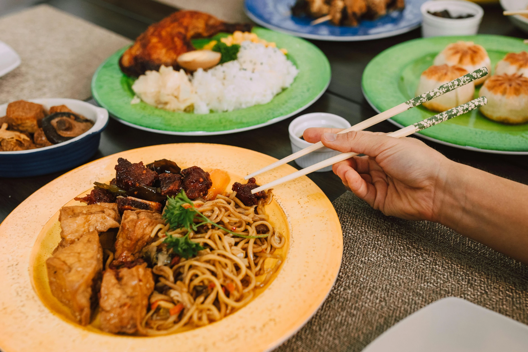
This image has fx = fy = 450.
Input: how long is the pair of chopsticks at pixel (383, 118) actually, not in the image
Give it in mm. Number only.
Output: 215
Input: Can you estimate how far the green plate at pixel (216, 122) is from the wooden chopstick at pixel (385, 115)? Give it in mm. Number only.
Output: 177
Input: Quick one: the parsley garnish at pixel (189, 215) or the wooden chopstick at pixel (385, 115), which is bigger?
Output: wooden chopstick
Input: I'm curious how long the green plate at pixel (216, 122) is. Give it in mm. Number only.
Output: 250
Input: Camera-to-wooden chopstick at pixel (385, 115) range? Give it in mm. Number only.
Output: 387
